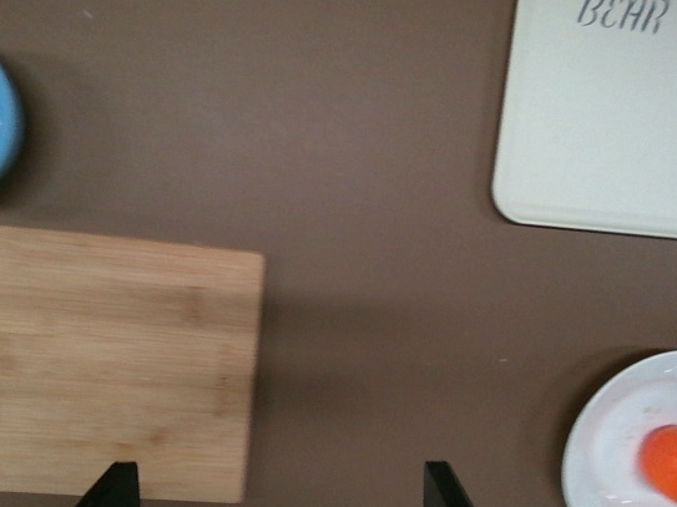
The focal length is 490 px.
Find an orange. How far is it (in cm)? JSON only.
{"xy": [673, 465], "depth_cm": 46.8}
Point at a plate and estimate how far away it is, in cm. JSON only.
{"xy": [604, 465], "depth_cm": 49.1}
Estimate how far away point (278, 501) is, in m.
0.466
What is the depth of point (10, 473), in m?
0.429
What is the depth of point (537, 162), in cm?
44.1
